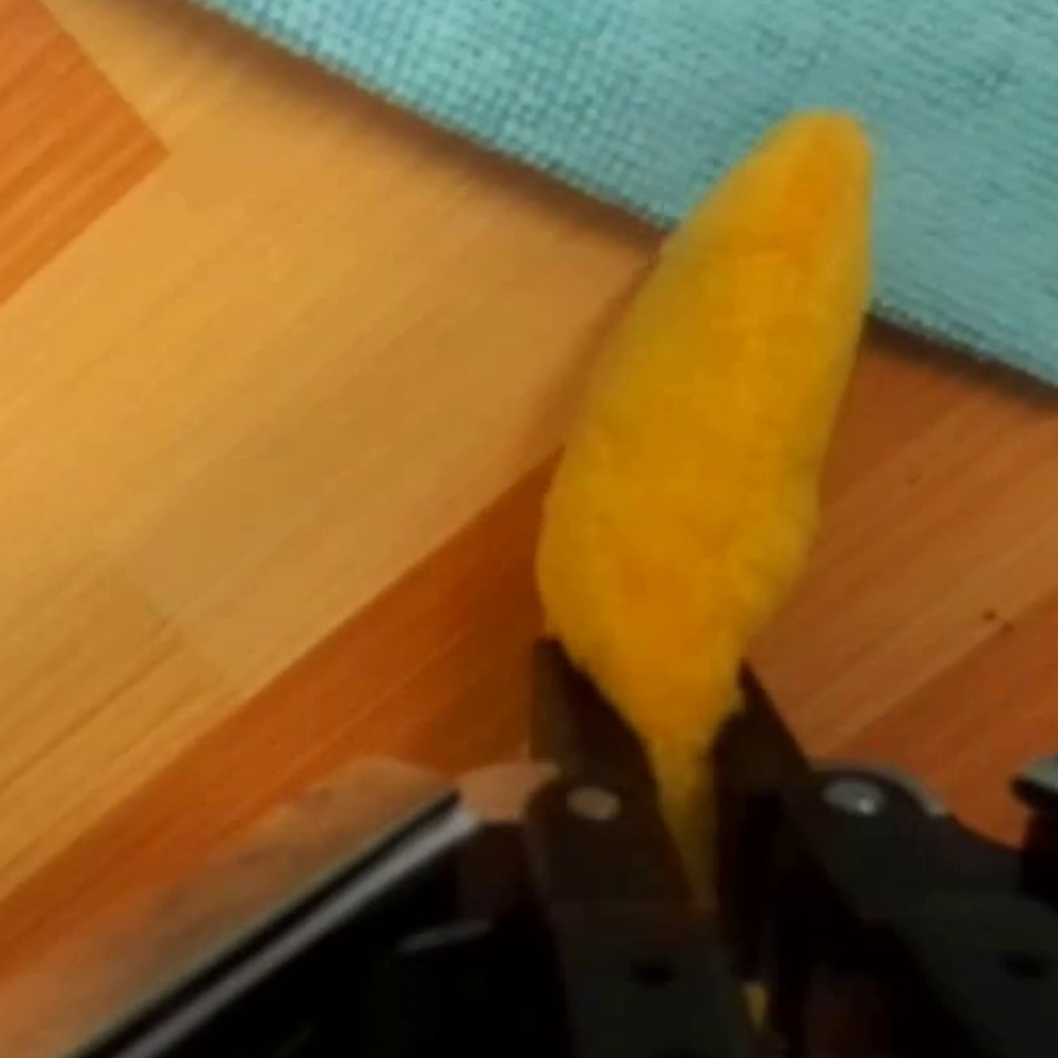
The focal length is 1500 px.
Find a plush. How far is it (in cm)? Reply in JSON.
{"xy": [710, 431], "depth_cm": 14.9}
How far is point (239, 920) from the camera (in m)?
0.109
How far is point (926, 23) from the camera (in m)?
0.173
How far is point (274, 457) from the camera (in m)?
0.194
